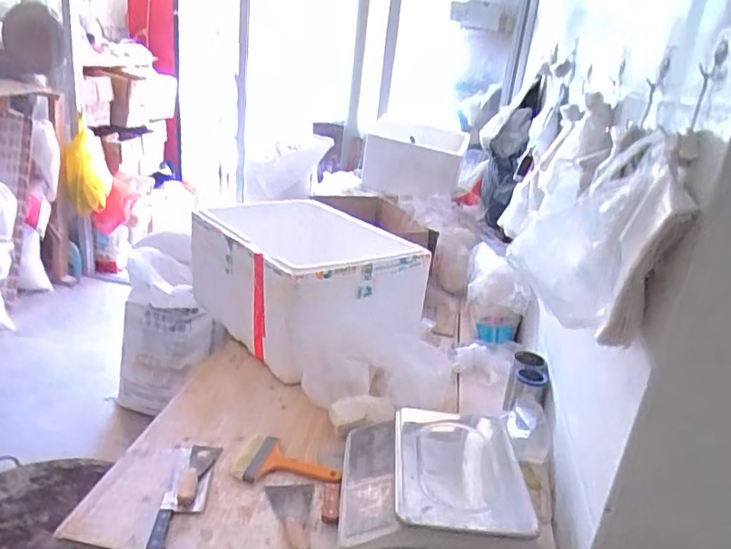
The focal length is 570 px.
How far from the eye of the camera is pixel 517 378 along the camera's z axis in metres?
1.293

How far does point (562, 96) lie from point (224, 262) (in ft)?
3.280

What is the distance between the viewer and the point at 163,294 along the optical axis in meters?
2.235

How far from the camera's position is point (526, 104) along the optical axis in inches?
81.38

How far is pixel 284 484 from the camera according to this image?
3.437ft

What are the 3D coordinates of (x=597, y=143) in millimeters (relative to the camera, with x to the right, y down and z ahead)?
(448, -254, 1109)

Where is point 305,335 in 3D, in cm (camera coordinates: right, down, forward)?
(-14.8, 15.1, 139.6)

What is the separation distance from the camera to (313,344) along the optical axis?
1.400 meters

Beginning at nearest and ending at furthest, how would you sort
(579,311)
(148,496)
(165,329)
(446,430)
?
(579,311) < (148,496) < (446,430) < (165,329)

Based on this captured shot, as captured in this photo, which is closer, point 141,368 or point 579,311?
point 579,311

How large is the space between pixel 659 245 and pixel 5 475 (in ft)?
4.845

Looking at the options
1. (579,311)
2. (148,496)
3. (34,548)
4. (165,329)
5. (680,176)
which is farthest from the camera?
(165,329)

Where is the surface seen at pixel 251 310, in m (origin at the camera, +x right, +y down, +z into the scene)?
(-0.297, 0.094, 1.477)

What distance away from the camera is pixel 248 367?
145.2cm

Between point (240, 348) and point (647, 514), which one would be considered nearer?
point (647, 514)

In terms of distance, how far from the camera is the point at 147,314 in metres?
2.322

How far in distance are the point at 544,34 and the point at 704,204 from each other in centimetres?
152.0

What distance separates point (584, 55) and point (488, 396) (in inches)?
41.15

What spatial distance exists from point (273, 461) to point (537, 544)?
0.493m

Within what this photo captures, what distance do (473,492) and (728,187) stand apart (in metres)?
0.592

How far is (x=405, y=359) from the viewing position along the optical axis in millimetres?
1338

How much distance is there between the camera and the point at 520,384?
1268mm
